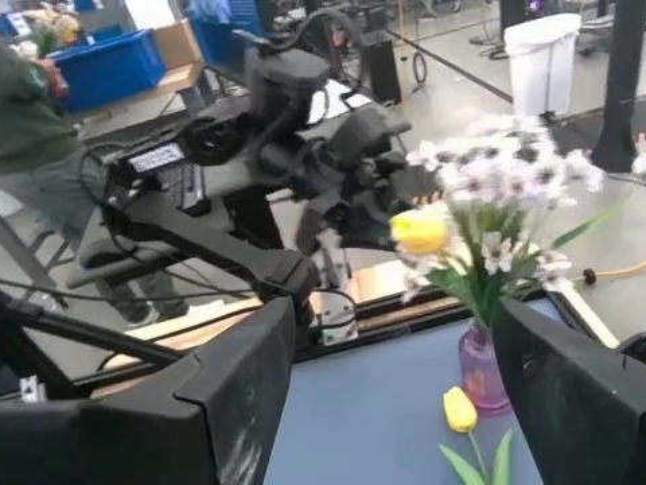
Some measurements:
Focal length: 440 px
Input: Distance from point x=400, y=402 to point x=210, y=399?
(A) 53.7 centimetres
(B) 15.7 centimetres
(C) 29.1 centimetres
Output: (A) 53.7 centimetres
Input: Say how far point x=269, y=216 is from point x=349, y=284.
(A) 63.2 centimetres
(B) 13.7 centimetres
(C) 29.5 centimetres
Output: (C) 29.5 centimetres
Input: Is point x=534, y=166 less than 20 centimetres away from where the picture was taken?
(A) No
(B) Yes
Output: (A) No
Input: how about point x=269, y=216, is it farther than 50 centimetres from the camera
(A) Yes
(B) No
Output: (A) Yes
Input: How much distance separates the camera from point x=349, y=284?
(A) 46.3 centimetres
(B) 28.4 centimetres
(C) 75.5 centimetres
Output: (C) 75.5 centimetres
